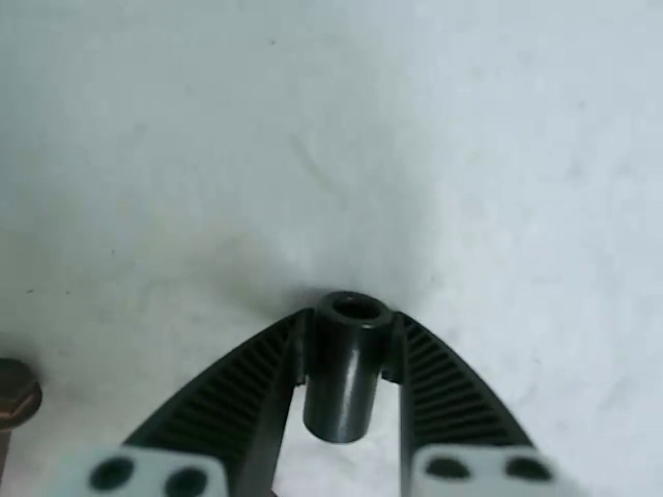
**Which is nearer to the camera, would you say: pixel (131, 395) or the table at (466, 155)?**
The table at (466, 155) is closest.

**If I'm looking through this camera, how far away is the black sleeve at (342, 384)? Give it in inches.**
The camera is 4.9 inches from the black sleeve at (342, 384).

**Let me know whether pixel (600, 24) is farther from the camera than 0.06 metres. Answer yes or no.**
yes

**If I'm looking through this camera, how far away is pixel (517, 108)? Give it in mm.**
Around 121 millimetres.

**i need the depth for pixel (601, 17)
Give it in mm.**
The camera is 114 millimetres from pixel (601, 17).

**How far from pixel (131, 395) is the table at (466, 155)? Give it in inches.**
Close to 5.0 inches.

